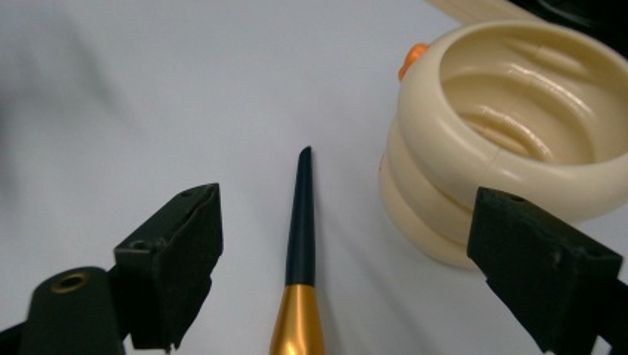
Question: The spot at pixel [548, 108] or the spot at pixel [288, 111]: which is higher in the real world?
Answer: The spot at pixel [548, 108]

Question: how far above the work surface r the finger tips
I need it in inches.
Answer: 3.5 inches

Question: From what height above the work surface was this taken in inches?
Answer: 7.6 inches

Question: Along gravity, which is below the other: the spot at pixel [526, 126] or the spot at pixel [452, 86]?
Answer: The spot at pixel [526, 126]

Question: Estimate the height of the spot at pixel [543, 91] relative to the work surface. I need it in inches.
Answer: 2.4 inches

